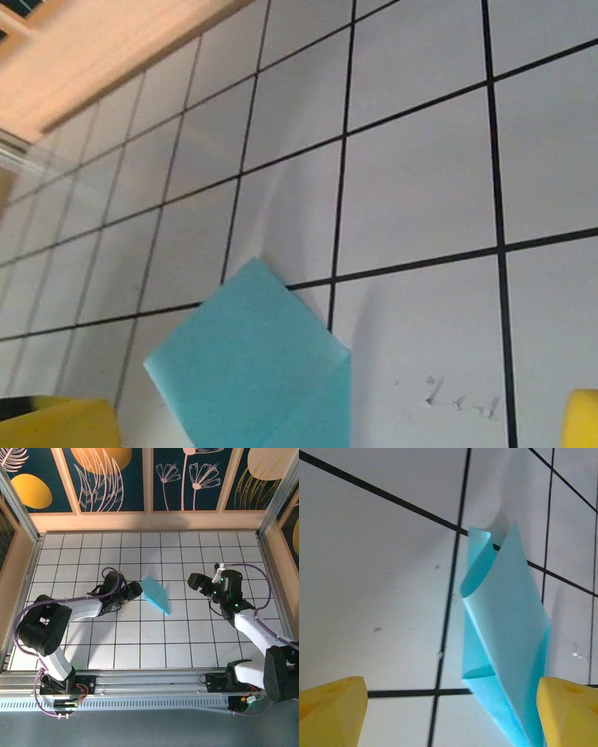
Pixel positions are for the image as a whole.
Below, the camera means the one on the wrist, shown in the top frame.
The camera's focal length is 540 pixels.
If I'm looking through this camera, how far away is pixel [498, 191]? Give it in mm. 259 mm
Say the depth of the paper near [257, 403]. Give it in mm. 302 mm
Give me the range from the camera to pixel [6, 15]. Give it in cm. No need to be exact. 61 cm
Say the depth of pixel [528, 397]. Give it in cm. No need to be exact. 21 cm
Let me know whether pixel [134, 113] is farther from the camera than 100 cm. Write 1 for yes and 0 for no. 0
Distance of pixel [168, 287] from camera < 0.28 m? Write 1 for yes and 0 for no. 0
